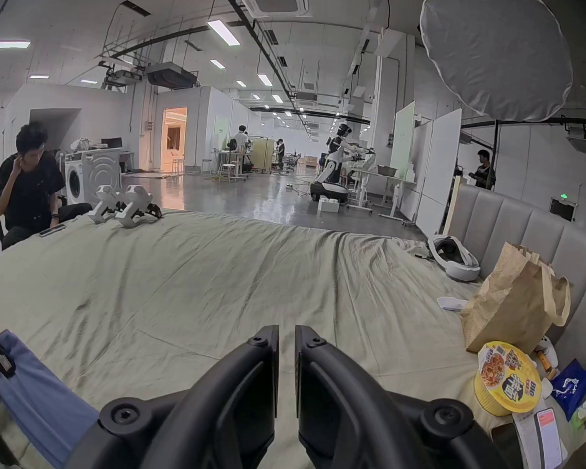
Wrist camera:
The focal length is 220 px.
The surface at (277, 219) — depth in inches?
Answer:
114.6 inches.
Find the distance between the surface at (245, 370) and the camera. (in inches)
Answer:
2.7 inches.
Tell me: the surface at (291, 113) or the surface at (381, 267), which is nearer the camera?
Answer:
The surface at (381, 267).
